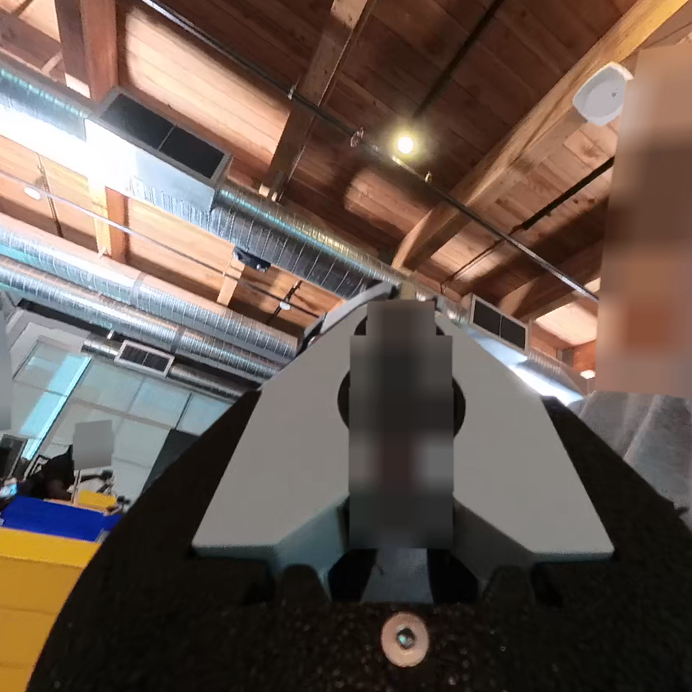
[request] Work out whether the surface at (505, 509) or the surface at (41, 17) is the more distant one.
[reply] surface at (41, 17)
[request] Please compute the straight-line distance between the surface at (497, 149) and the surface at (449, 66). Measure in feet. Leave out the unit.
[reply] 2.0
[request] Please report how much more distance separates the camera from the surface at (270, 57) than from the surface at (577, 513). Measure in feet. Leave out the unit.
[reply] 8.7
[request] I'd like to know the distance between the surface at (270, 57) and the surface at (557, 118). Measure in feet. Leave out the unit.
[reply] 6.0
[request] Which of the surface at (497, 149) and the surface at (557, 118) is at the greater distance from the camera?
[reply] surface at (497, 149)
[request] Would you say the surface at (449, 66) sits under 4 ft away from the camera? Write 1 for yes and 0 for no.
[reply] 0
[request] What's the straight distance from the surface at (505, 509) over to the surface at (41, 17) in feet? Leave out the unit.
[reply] 13.5
